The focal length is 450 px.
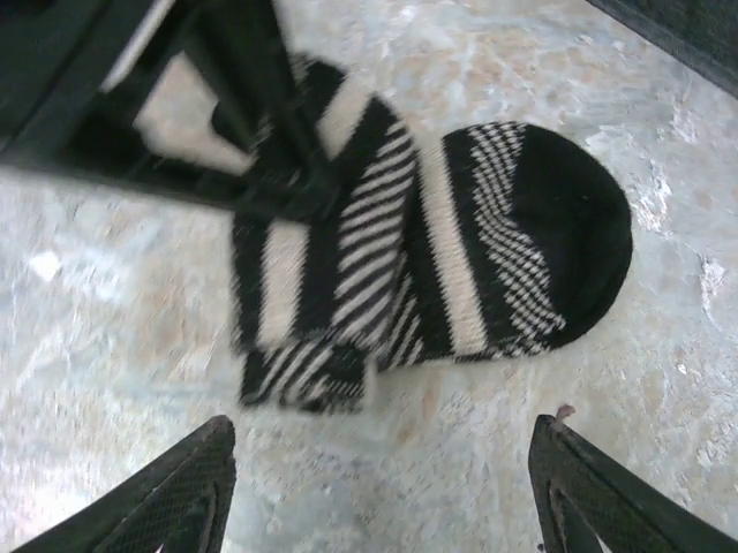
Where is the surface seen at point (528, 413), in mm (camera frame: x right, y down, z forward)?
(52, 45, 150)

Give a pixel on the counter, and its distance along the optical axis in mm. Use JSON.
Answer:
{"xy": [105, 381], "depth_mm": 146}

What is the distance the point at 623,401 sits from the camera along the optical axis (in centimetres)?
15.3

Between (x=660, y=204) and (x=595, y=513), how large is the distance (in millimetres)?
157

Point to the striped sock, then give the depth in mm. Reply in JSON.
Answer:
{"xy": [438, 255], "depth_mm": 148}

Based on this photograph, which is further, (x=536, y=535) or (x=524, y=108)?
(x=524, y=108)

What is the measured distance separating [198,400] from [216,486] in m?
0.067

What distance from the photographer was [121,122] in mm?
72

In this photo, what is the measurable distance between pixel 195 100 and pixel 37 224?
0.253 ft

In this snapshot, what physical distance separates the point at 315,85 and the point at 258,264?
0.171ft

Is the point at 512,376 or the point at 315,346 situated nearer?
the point at 315,346

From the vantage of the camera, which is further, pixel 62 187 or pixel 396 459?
pixel 62 187

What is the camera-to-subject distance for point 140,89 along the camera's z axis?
2.93 inches

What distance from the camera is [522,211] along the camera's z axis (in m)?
0.158

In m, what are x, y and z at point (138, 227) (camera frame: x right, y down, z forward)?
(-0.087, -0.018, 0.166)

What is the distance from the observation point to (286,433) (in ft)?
0.471

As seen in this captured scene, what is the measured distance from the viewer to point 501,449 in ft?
0.477

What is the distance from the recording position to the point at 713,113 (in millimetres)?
202

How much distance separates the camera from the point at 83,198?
0.169 meters
